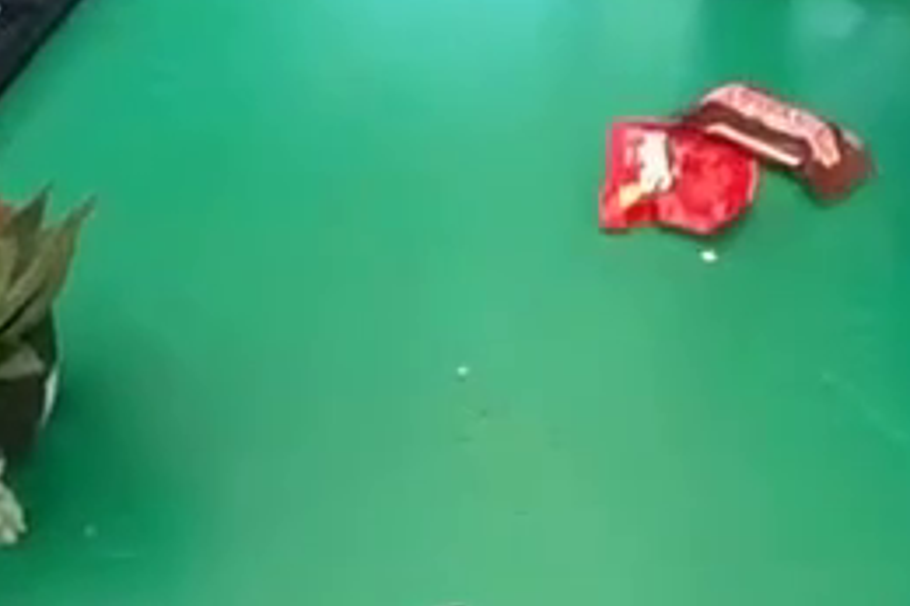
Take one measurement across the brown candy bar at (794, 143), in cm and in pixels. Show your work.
True size ~ 8.3 cm
Edges: (705, 95), (862, 180)
Size in pixels = sqrt((862 - 705)**2 + (180 - 95)**2) = 179 px
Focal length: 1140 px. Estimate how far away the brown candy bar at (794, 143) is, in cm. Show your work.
Distance from the camera = focal length * true size / size in pixels = 1140 * 8.3 / 179 = 52.9 cm
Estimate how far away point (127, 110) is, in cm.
56.2
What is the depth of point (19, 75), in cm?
58.0
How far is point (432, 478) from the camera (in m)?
0.430
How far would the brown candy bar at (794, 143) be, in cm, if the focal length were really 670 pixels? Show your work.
Distance from the camera = focal length * true size / size in pixels = 670 * 8.3 / 179 = 31.1 cm
